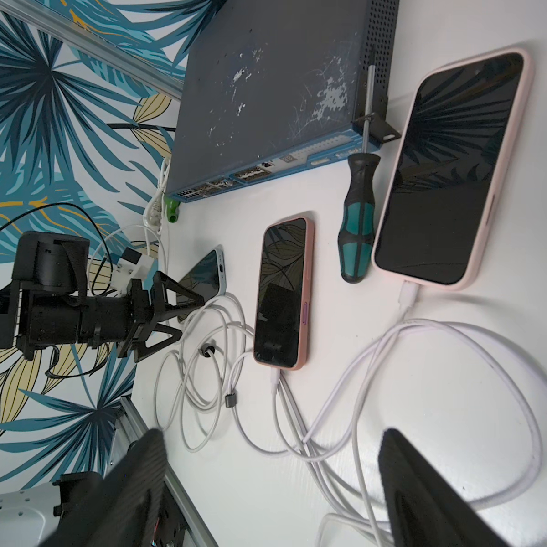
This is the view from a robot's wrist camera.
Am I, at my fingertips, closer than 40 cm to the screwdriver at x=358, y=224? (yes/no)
yes
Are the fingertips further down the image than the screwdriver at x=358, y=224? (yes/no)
yes
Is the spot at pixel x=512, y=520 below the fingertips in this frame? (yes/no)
yes
